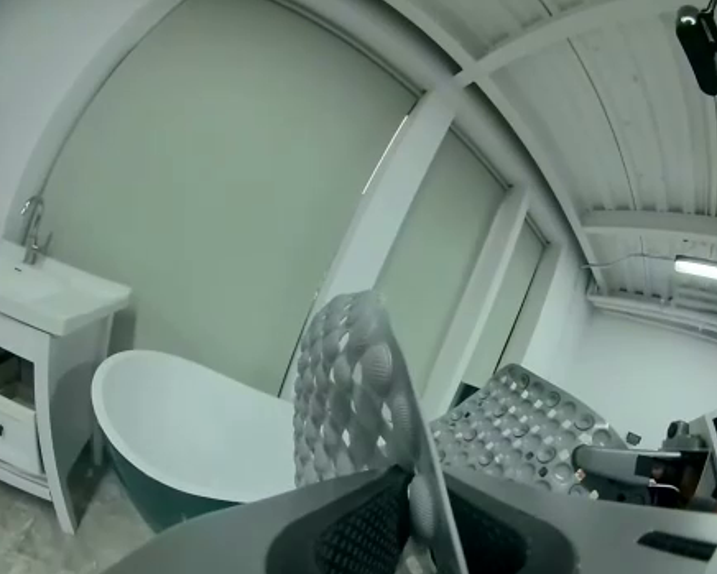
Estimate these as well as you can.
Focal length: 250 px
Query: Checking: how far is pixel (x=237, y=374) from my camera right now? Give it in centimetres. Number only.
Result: 121
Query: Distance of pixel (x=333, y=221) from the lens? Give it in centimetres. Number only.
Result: 136
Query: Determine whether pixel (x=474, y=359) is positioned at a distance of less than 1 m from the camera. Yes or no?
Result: No
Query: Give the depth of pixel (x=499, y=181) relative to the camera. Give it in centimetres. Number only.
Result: 186
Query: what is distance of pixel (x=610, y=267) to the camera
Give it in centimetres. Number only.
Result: 217
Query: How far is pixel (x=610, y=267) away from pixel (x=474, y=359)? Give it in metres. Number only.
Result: 2.32
